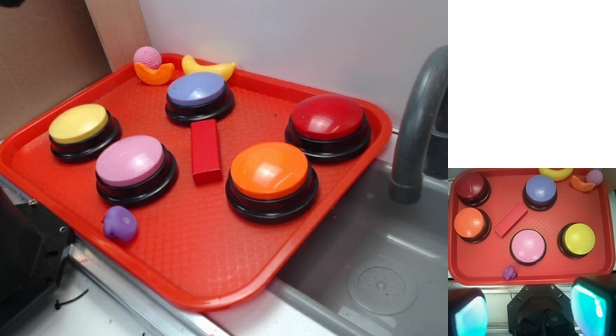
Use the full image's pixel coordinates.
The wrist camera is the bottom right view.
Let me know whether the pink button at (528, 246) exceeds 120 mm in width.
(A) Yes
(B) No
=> (B)
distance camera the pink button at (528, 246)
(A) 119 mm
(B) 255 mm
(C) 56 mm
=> (B)
